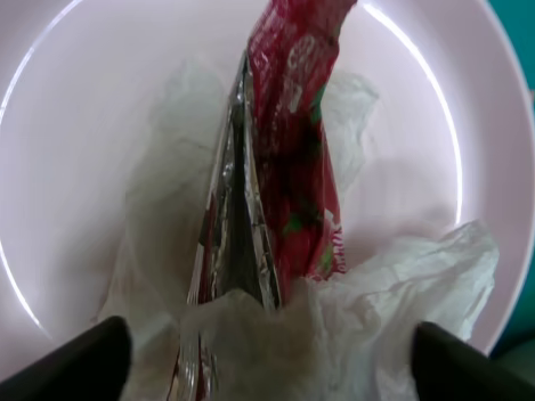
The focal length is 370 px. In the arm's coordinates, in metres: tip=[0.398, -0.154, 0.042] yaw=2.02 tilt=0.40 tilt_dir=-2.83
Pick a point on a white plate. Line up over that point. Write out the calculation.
White plate: pixel (41, 72)
Spot straight below the gripper: (269, 337)
Gap right in the image ≈ -0.069 m
Gap up in the image ≈ 0.072 m
Image right, in the arm's axes = (cos(yaw), sin(yaw)) = (cos(2.02), sin(2.02)) = (-0.434, 0.901)
Image up, in the arm's axes = (-sin(yaw), cos(yaw)) = (-0.901, -0.434)
Move = gap right × image right + gap up × image up = -0.069 × (-0.434, 0.901) + 0.072 × (-0.901, -0.434) = (-0.035, -0.093) m
Target = tip + move = (0.398, -0.154) + (-0.035, -0.093) = (0.363, -0.247) m
Distance to move = √((-0.035)² + (-0.093)²) = 0.099 m
Lined up already (within 0.02 m)? 0.099 ≥ 0.02, so no
